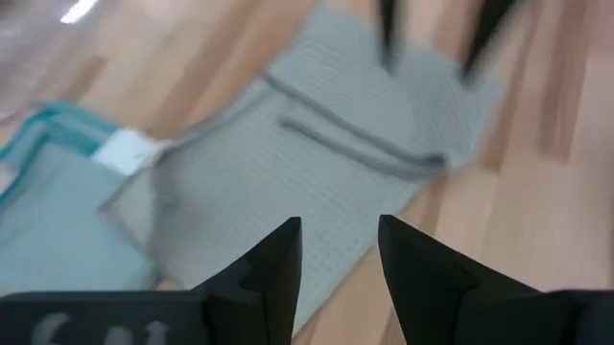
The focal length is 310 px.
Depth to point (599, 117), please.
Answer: ~23.9 centimetres.
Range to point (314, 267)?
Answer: ~22.6 centimetres.
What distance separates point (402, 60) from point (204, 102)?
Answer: ~19.0 centimetres.
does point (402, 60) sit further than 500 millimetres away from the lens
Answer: No.
